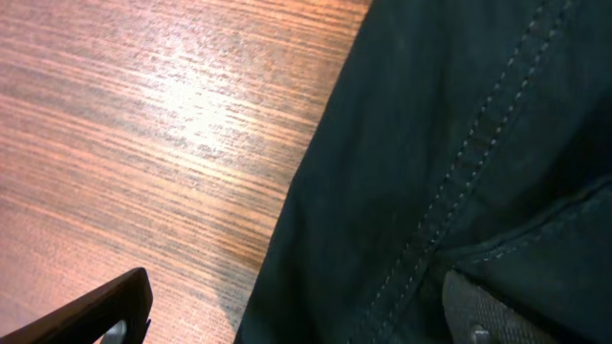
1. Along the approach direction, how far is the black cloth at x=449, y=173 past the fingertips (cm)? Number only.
1.7
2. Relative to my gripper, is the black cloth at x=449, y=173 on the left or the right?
right
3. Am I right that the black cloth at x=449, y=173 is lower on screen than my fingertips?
no
